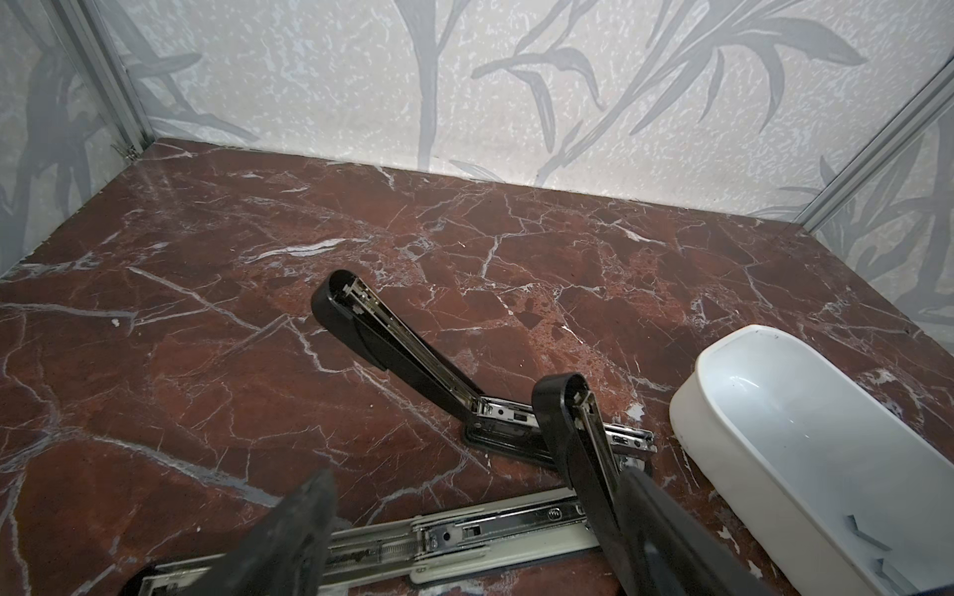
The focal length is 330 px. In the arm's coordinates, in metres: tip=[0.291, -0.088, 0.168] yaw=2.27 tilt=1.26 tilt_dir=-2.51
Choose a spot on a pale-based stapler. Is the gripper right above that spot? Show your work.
Pale-based stapler: pixel (464, 547)
Where the gripper would land: (419, 579)
Error right in the image ≈ 0.025 m
Error up in the image ≈ 0.012 m
Image right, in the arm's axes = (cos(yaw), sin(yaw)) = (cos(2.27), sin(2.27)) = (-0.644, 0.765)
Image up, in the arm's axes = (-sin(yaw), cos(yaw)) = (-0.765, -0.644)
Move = error right × image right + error up × image up = 0.025 × (-0.644, 0.765) + 0.012 × (-0.765, -0.644) = (-0.025, 0.011) m
Goal = tip + move = (0.291, -0.088) + (-0.025, 0.011) = (0.266, -0.077) m
Distance to move = √((-0.025)² + 0.011²) = 0.027 m
Lined up (within 0.02 m)? 0.027 ≥ 0.02, so no
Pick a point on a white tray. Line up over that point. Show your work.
White tray: pixel (723, 392)
Where the gripper would land: (419, 579)
Error right in the image ≈ 0.302 m
Error up in the image ≈ 0.149 m
Image right, in the arm's axes = (cos(yaw), sin(yaw)) = (cos(2.27), sin(2.27)) = (-0.644, 0.765)
Image up, in the arm's axes = (-sin(yaw), cos(yaw)) = (-0.765, -0.644)
Move = error right × image right + error up × image up = 0.302 × (-0.644, 0.765) + 0.149 × (-0.765, -0.644) = (-0.308, 0.135) m
Goal = tip + move = (0.291, -0.088) + (-0.308, 0.135) = (-0.017, 0.047) m
Distance to move = √((-0.308)² + 0.135²) = 0.336 m
Already lined up (within 0.02 m)? 0.336 ≥ 0.02, so no
